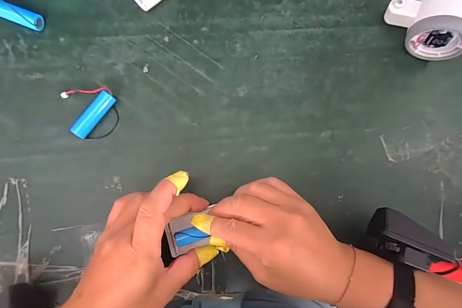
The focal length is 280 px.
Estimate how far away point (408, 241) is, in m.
0.244
